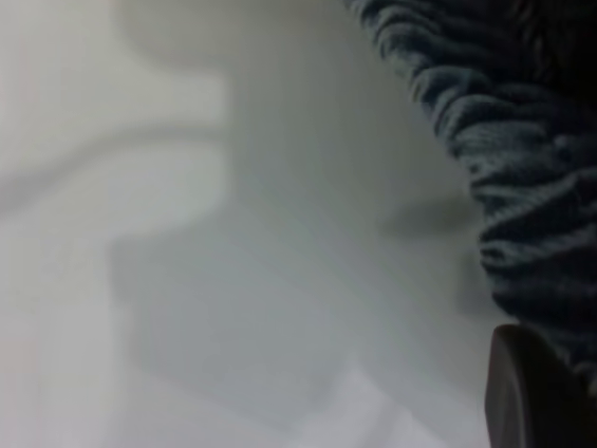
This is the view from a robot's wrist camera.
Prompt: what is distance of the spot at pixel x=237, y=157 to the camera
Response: 203 millimeters

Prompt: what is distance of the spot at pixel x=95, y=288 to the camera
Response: 202 millimeters

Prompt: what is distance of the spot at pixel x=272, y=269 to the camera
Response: 209 millimeters

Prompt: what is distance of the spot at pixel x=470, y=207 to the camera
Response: 215 millimeters

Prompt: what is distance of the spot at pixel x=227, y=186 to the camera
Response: 204 millimeters

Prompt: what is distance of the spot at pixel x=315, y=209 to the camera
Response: 208 millimeters

